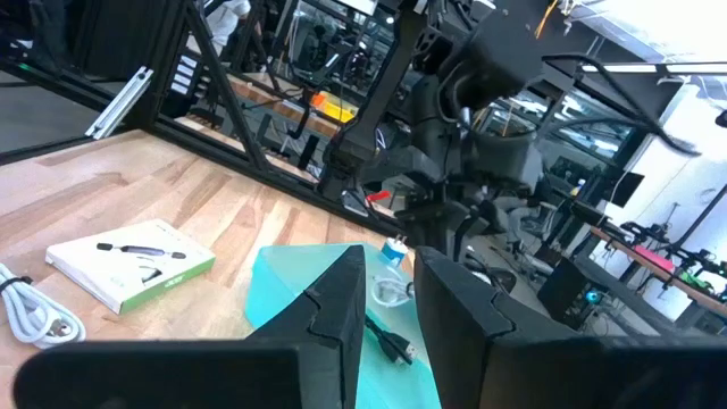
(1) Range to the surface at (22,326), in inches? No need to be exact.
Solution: 10 in
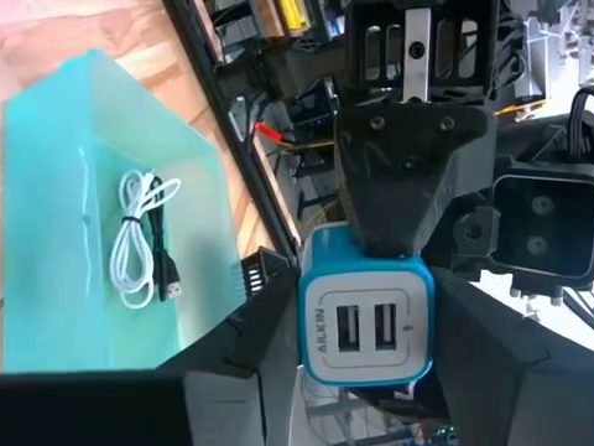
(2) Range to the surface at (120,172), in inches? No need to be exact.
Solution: 14 in
